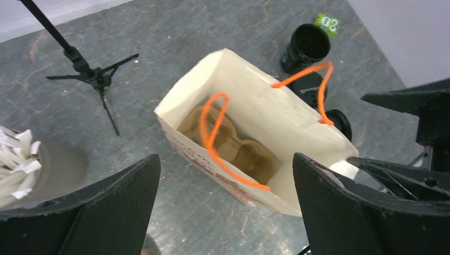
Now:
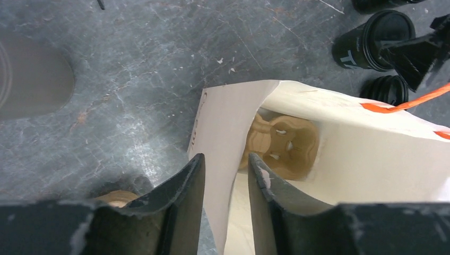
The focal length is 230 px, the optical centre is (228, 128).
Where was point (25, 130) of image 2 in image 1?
hidden
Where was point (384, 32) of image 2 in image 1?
[301, 85]
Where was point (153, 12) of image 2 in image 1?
[140, 107]
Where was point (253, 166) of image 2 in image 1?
on the gripper
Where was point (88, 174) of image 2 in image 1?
hidden
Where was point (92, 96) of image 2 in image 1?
[101, 175]
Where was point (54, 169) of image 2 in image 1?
hidden
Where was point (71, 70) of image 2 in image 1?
[85, 159]
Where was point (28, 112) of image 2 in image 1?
[56, 191]
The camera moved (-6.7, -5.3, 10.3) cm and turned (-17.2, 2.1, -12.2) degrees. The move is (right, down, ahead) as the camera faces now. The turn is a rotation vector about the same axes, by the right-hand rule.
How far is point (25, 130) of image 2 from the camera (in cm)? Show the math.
In image 1: hidden, so can't triangulate
Estimated depth ≈ 32.8 cm
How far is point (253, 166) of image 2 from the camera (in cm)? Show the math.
In image 1: it moves with the camera, so can't triangulate
Estimated depth ≈ 11.5 cm
